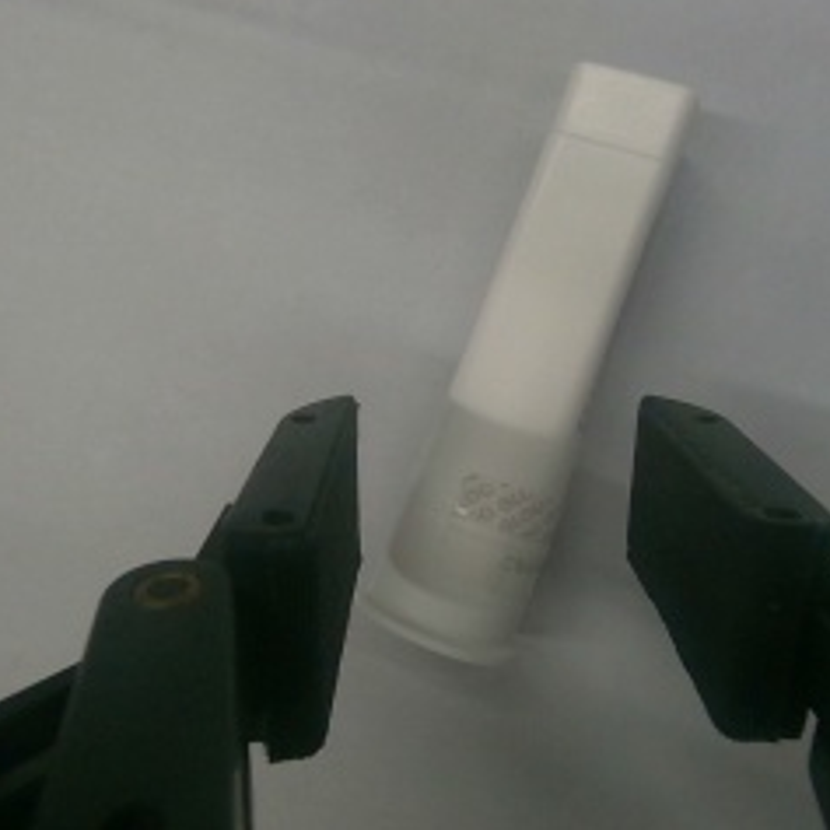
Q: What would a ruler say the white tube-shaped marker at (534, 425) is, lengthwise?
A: 8.8cm.
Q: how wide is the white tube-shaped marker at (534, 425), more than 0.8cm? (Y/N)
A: Y.
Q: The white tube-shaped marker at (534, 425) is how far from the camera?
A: 10.8cm.
